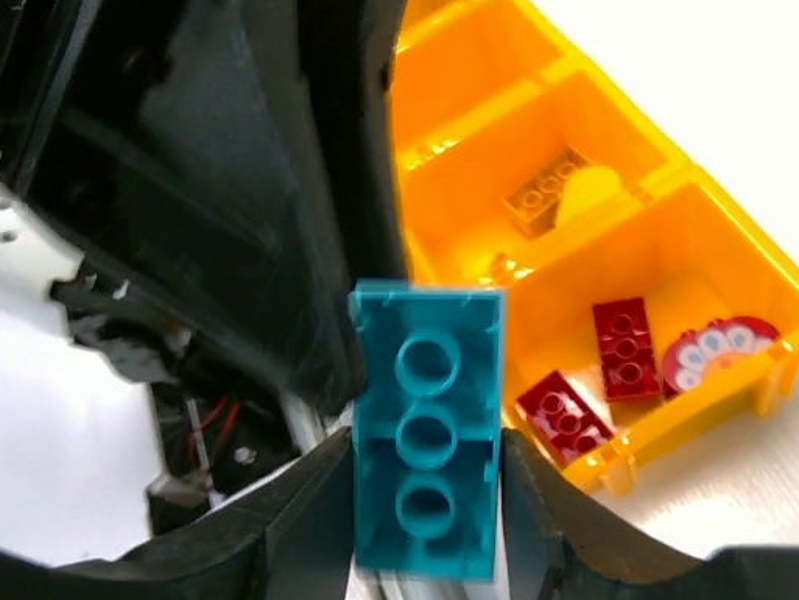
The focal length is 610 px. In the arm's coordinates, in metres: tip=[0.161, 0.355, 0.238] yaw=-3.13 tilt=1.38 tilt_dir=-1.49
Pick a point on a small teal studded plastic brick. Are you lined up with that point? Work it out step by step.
Small teal studded plastic brick: pixel (427, 416)
Spot straight below the gripper: (428, 443)
Offset right in the image ~ 0.009 m
Offset up in the image ~ -0.003 m
Image right, in the arm's axes = (cos(yaw), sin(yaw)) = (cos(-3.13), sin(-3.13)) = (-1.000, -0.012)
Image up, in the arm's axes = (-sin(yaw), cos(yaw)) = (0.012, -1.000)
Move = offset right * image right + offset up * image up = 0.009 * (-1.000, -0.012) + (-0.003) * (0.012, -1.000) = (-0.009, 0.003) m
Goal = tip + move = (0.161, 0.355) + (-0.009, 0.003) = (0.152, 0.358) m
Length of the move = sqrt((-0.009)**2 + 0.003**2) = 0.009 m
Lined up (within 0.02 m)? 0.009 < 0.02, so yes
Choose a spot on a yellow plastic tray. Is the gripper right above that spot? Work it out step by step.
Yellow plastic tray: pixel (499, 103)
Spot straight below the gripper: (428, 443)
Offset right in the image ~ -0.012 m (as if seen from straight overhead; perspective puts the point's pixel right of the landing spot)
Offset up in the image ~ 0.286 m
Image right, in the arm's axes = (cos(yaw), sin(yaw)) = (cos(-3.13), sin(-3.13)) = (-1.000, -0.012)
Image up, in the arm's axes = (-sin(yaw), cos(yaw)) = (0.012, -1.000)
Move = offset right * image right + offset up * image up = -0.012 * (-1.000, -0.012) + 0.286 * (0.012, -1.000) = (0.015, -0.286) m
Goal = tip + move = (0.161, 0.355) + (0.015, -0.286) = (0.176, 0.069) m
Length of the move = sqrt(0.015**2 + (-0.286)**2) = 0.286 m
Lined up (within 0.02 m)? 0.286 >= 0.02, so no
